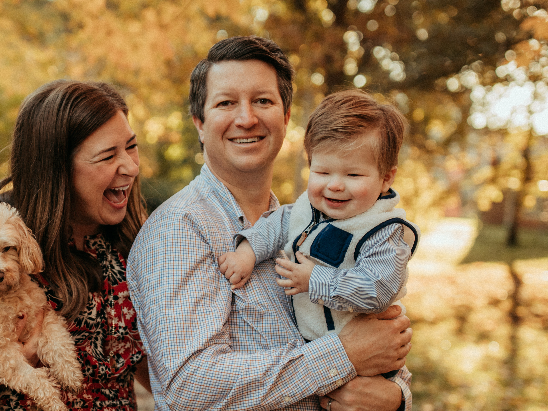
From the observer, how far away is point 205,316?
73.8 inches

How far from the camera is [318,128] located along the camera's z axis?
2306mm

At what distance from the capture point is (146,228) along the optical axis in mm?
2096

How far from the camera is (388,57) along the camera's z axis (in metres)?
13.5

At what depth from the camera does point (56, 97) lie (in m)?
2.15

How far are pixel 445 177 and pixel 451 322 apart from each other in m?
19.4

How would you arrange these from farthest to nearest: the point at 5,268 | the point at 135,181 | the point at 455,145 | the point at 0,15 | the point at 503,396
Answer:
the point at 455,145 → the point at 0,15 → the point at 503,396 → the point at 135,181 → the point at 5,268

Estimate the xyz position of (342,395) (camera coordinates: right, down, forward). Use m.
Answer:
(0.20, 0.55, 2.00)

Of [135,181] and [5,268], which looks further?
[135,181]

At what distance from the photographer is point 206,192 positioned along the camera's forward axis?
221 cm

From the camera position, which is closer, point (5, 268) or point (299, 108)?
point (5, 268)

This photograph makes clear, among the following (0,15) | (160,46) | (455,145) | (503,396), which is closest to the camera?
(160,46)

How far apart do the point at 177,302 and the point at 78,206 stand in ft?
1.97

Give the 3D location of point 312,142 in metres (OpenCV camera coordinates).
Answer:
(0.12, -0.20, 2.31)

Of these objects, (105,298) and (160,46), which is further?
(160,46)

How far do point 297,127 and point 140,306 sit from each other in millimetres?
10769

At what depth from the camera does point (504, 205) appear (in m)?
33.4

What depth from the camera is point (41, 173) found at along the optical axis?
2155 mm

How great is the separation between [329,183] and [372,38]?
11467mm

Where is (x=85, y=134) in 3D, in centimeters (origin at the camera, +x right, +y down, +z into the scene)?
(-61, -23, 218)

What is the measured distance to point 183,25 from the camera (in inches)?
267

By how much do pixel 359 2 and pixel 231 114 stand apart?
12.2 meters

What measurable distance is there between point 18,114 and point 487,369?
941 centimetres
